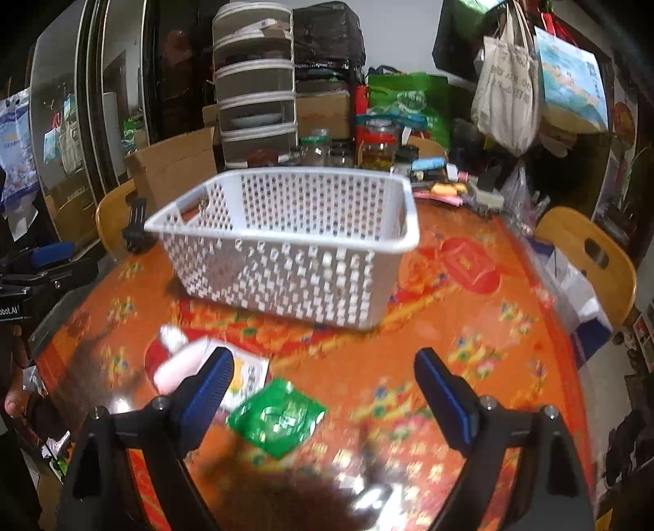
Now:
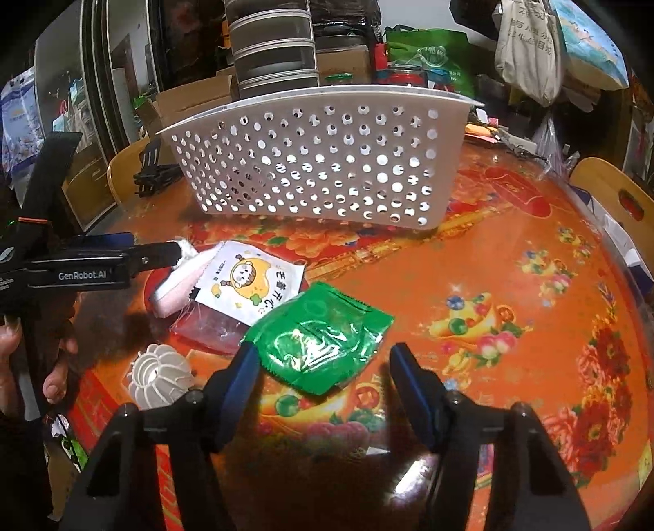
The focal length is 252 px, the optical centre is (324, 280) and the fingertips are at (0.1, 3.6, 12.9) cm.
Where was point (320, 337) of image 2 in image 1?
[277, 421]
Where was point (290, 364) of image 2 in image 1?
[258, 437]
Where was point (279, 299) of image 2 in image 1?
[250, 390]
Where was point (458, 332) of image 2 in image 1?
[377, 417]
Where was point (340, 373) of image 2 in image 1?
[290, 445]
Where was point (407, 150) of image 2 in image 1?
[347, 281]
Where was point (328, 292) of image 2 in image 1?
[284, 387]
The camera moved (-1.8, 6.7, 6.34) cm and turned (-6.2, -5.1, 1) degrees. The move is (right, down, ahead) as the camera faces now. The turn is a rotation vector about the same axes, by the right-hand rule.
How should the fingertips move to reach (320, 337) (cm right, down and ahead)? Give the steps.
Same point in image 1: (277, 421)
Lens distortion: too large to triangulate
Depth by eye ≈ 13.6 cm
Right of the camera = (x - centre x) * depth / focal length = (320 - 324) * 13.6 / 252 = -0.2 cm
Down from the camera = (y - centre y) * depth / focal length = (337 - 280) * 13.6 / 252 = 3.1 cm
From the fingertips = (right, down, depth) - fingertips = (-0.2, 3.1, 13.6) - (0.1, 3.6, 12.9) = (-0.3, -0.5, 0.7) cm
Would closing now pinch that exact spot? maybe
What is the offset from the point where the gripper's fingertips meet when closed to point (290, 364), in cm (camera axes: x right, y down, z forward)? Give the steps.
Same point in image 1: (258, 437)
Lens distortion: too large to triangulate
Depth by eye ≈ 12.8 cm
Right of the camera ≈ -1.8 cm
Down from the camera ≈ 4.5 cm
From the fingertips = (right, down, depth) - fingertips = (-1.8, 4.5, 12.8) - (0.1, 3.6, 12.9) = (-1.9, 0.9, -0.1) cm
Would closing now pinch that exact spot? yes
